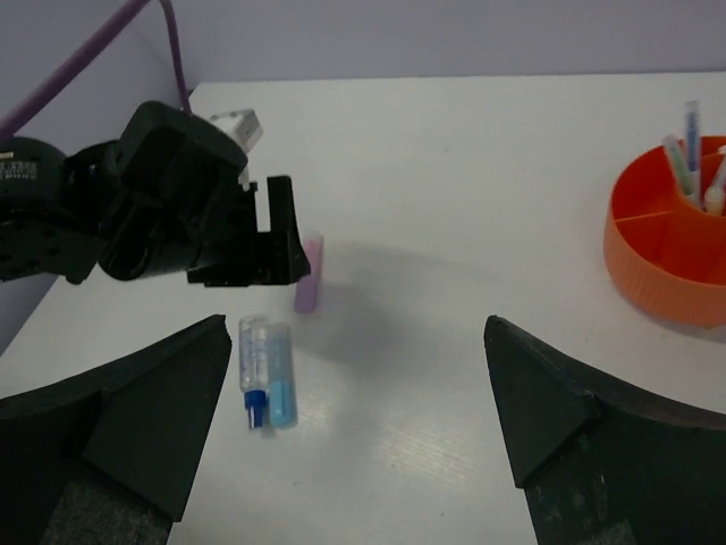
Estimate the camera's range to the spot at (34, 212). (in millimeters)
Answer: It's about 238 millimeters away.
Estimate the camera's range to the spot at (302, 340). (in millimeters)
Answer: It's about 513 millimeters away.
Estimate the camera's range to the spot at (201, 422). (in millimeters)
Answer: It's about 125 millimeters away.
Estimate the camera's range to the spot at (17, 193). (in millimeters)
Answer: It's about 232 millimeters away.
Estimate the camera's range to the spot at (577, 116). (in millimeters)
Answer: It's about 552 millimeters away.
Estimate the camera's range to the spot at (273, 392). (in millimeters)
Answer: It's about 472 millimeters away.
